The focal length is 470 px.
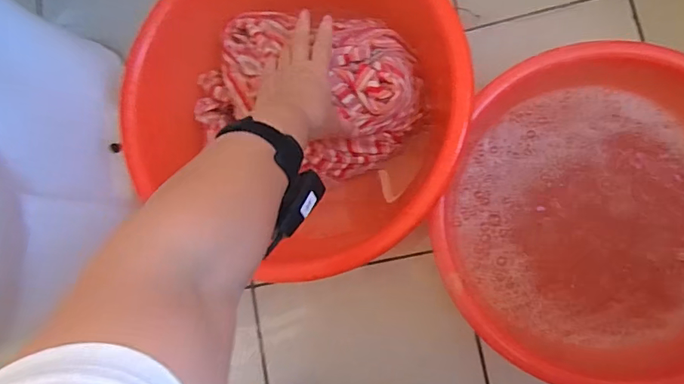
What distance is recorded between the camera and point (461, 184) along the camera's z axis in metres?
0.59

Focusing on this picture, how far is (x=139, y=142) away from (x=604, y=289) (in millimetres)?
609

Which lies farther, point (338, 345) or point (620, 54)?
point (338, 345)

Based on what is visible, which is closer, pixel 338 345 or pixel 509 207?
pixel 509 207

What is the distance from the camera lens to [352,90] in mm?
572

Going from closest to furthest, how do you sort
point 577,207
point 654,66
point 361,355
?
point 654,66
point 577,207
point 361,355

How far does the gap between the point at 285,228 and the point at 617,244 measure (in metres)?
0.40

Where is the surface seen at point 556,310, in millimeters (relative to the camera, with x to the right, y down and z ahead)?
(264, 145, 562)

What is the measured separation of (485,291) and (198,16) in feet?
1.71

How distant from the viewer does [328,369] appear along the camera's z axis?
75.4 centimetres

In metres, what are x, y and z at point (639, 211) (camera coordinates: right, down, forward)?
(0.357, 0.024, 0.538)

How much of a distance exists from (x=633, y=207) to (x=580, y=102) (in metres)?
0.14

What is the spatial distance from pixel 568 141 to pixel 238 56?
44.5 centimetres

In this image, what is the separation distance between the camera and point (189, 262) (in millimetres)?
272

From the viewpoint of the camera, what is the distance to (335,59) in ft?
1.86

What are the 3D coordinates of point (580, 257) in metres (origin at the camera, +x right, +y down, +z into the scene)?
(0.294, 0.081, 0.559)

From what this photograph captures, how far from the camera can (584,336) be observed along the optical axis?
551 millimetres

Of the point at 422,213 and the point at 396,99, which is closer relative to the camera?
the point at 422,213

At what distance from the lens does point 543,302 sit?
0.57 meters

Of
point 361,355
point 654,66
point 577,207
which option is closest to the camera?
point 654,66

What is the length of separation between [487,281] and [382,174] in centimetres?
29.0

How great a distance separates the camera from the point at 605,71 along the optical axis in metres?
0.50

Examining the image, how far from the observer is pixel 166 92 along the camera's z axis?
650 millimetres
